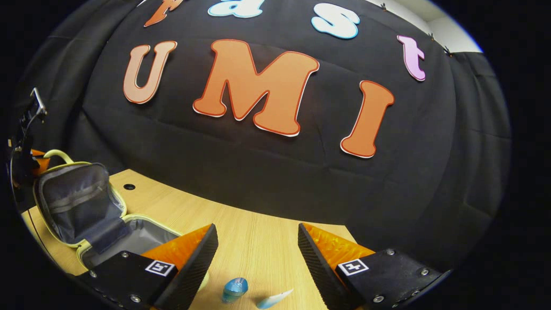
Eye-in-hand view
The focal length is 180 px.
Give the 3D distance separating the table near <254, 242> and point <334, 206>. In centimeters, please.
Approx. 35.2 cm
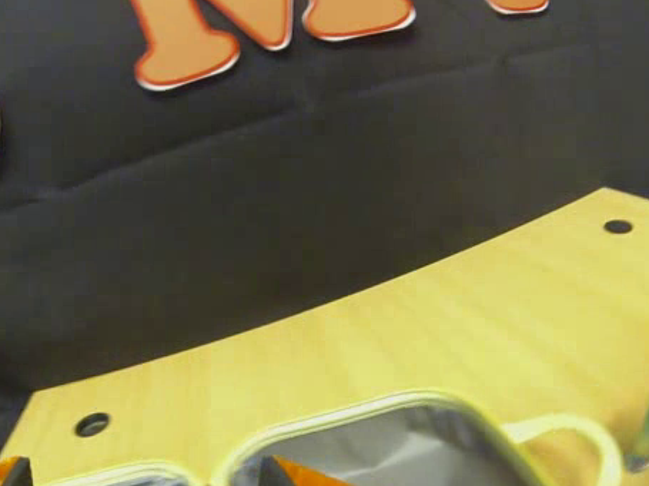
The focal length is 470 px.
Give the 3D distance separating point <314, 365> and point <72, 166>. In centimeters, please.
Approx. 43.0 cm
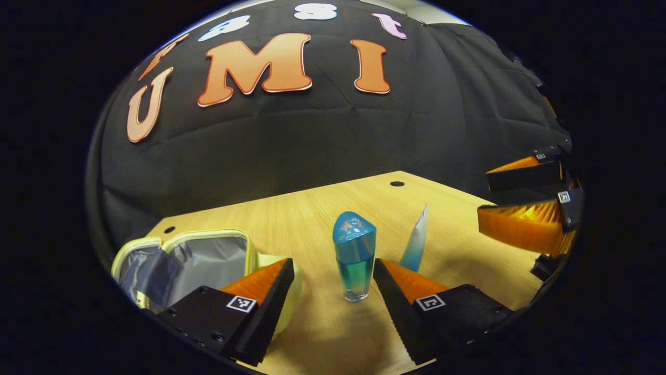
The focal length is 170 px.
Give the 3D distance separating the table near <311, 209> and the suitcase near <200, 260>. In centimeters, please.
Approx. 34.7 cm
